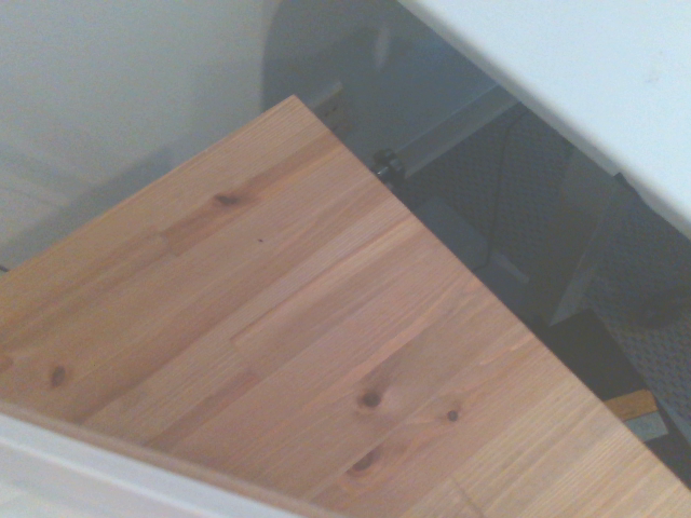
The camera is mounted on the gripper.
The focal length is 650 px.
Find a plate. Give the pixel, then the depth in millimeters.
I don't see any plate in this image.
